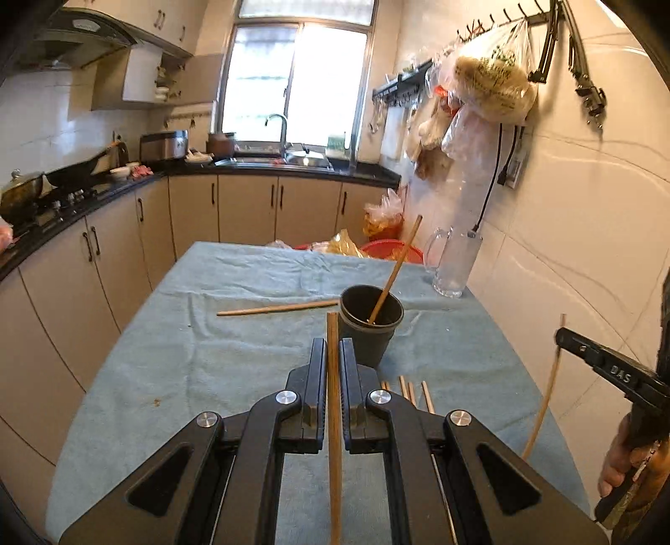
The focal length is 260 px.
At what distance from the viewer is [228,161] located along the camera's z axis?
1.524 m

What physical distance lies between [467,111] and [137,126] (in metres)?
2.167

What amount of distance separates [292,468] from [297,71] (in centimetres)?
223.5

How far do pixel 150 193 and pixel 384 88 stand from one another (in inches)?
60.38

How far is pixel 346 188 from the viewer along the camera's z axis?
143.2cm

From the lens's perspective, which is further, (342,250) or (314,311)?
(342,250)

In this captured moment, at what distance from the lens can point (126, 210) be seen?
2.980 ft

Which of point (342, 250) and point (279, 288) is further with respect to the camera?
point (342, 250)

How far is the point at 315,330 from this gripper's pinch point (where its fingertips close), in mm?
273

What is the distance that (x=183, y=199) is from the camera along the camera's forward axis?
1351 millimetres

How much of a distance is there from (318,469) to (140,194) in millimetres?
1424

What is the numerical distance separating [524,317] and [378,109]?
1.708 m

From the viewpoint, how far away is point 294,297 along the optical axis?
0.463 metres

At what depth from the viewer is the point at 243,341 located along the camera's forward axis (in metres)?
0.351

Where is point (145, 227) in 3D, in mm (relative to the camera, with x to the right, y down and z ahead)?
(-1032, -286, 1120)

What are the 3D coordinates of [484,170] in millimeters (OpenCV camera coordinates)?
(449, -322, 623)

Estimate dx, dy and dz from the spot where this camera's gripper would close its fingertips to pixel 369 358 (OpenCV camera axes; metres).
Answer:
(0.046, 0.067, 0.186)

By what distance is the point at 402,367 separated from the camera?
355 millimetres

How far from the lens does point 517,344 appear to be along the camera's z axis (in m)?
0.515

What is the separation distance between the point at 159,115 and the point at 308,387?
7.788 feet

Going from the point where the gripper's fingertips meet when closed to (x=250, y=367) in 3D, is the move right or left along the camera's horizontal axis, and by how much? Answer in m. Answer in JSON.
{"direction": "left", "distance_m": 0.110}

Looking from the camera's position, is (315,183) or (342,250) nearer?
(342,250)

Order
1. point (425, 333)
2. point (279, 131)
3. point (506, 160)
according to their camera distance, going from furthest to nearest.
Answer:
point (279, 131) > point (506, 160) > point (425, 333)

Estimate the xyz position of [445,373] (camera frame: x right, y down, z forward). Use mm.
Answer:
(172, 145, 351)

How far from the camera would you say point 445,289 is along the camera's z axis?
558 millimetres

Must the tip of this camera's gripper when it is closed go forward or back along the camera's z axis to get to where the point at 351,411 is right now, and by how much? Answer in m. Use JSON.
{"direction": "back", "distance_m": 0.063}

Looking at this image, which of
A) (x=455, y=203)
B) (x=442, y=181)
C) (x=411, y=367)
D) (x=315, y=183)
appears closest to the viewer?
(x=411, y=367)
